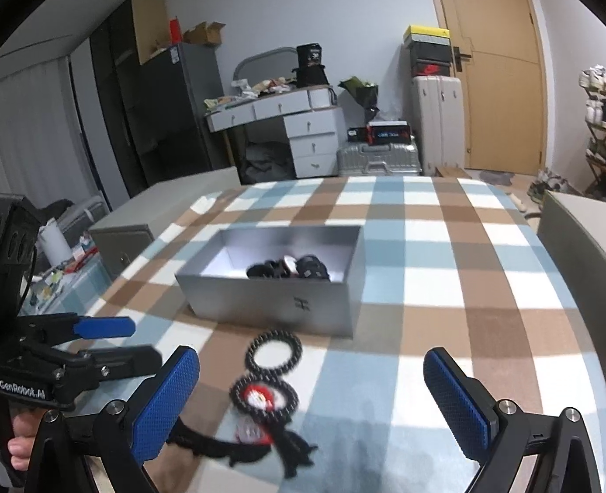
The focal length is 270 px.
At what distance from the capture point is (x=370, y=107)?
5.648 ft

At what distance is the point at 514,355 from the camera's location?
0.164m

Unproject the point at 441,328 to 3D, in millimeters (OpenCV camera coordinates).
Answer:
(126, 72, 212)

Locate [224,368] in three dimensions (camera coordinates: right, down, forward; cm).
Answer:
(-7.3, 11.1, 22.2)

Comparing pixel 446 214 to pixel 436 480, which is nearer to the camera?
pixel 436 480

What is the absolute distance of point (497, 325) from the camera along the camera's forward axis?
0.196 m

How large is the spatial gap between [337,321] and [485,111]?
87.93 inches

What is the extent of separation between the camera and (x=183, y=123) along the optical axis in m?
1.839

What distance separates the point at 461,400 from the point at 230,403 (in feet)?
0.603

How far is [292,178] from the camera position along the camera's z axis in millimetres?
1979

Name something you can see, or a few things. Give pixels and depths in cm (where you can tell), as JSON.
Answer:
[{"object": "black strap", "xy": [218, 448], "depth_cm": 15.2}, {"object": "black beaded ring", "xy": [273, 354]}, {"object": "silver box", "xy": [279, 303], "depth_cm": 23.0}, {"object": "checked cloth", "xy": [414, 246], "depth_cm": 33.1}]

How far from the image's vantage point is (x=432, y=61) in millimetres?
1240

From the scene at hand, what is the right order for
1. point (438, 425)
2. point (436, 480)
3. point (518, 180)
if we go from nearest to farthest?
point (436, 480), point (438, 425), point (518, 180)

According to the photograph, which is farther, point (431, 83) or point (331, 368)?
point (431, 83)

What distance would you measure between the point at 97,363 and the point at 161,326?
20.1 cm

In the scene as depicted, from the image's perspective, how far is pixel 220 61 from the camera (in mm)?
1924

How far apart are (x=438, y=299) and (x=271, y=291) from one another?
165mm

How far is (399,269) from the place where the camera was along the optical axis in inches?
11.70
